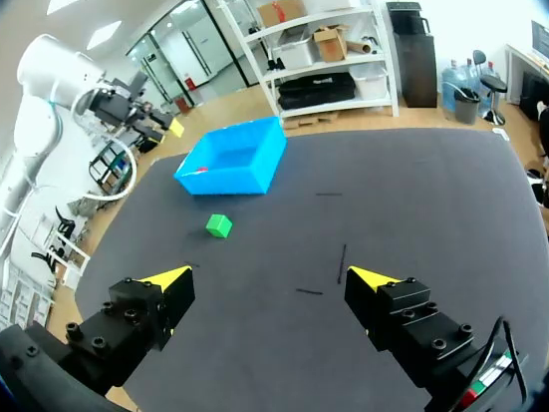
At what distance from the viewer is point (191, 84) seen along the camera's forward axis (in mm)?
3463

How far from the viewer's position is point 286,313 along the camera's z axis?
249mm

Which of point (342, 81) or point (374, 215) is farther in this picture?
point (342, 81)

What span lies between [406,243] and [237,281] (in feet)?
0.82

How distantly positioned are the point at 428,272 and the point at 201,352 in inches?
13.05

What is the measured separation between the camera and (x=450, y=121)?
3.807 ft

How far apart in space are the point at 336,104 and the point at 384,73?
51.9cm

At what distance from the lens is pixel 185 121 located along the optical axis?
347.5 centimetres

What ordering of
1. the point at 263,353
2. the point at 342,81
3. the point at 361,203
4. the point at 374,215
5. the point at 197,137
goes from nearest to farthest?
1. the point at 263,353
2. the point at 374,215
3. the point at 361,203
4. the point at 342,81
5. the point at 197,137

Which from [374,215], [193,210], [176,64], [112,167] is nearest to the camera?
[374,215]

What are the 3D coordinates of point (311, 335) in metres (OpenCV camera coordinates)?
(0.044, 0.158, 0.219)

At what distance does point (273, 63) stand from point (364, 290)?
2.01 meters

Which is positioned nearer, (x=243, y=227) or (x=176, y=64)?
(x=243, y=227)

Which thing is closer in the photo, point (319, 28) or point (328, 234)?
point (328, 234)

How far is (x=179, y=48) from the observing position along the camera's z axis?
2.86 meters

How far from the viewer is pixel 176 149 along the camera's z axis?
8.901ft

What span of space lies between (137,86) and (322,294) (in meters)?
0.46

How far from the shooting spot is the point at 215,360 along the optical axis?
0.23m

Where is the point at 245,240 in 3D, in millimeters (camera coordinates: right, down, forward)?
(-49, 59, 354)

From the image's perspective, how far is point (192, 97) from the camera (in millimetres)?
3631

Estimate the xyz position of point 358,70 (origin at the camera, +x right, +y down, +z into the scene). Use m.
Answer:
(0.732, -1.181, 1.463)

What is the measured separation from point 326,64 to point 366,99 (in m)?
0.45

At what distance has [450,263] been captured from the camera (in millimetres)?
191
